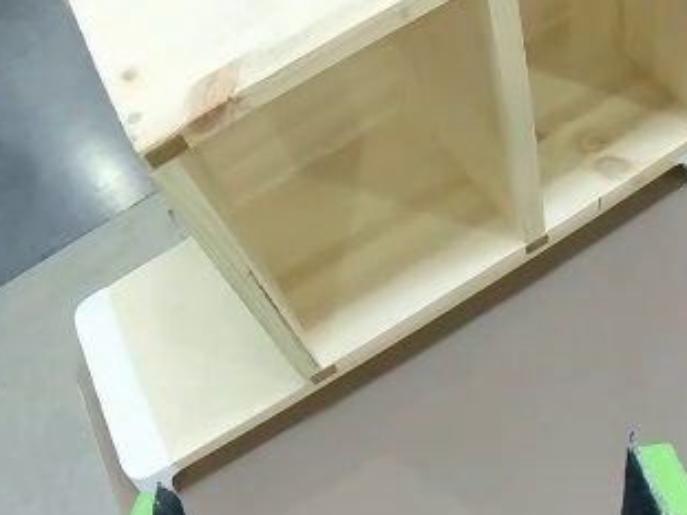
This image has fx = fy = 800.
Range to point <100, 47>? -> About 41.1 centimeters.
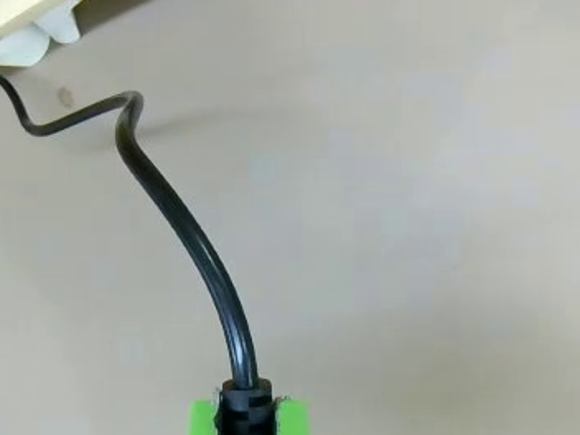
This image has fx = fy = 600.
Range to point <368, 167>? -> About 34.1 centimeters.
